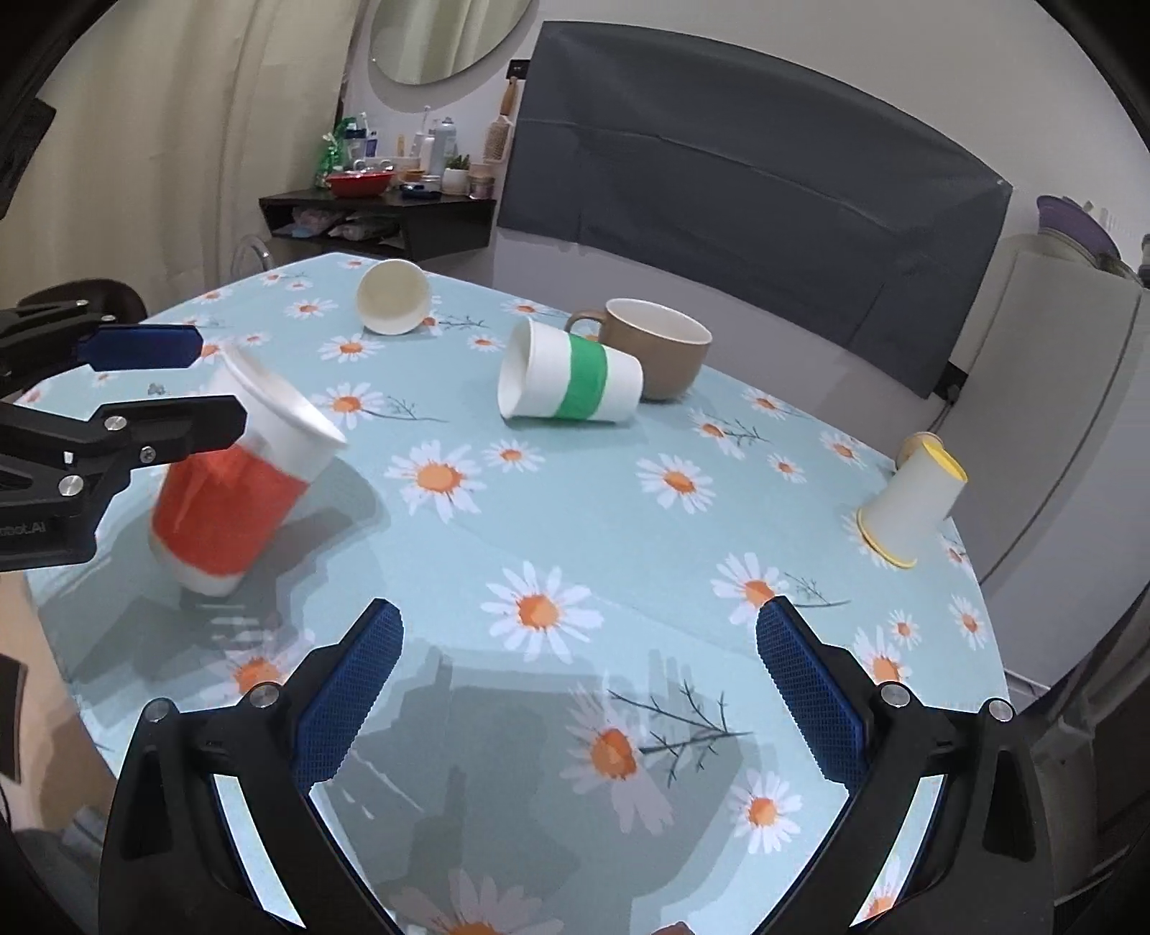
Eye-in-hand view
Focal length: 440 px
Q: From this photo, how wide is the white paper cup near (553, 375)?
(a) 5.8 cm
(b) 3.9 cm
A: a
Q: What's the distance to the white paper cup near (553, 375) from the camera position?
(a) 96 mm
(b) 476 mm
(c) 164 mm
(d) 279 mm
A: d
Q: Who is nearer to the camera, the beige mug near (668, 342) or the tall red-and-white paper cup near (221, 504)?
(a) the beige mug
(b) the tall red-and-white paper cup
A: b
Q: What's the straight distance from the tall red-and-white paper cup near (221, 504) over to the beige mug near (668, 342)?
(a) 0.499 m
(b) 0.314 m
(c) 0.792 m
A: b
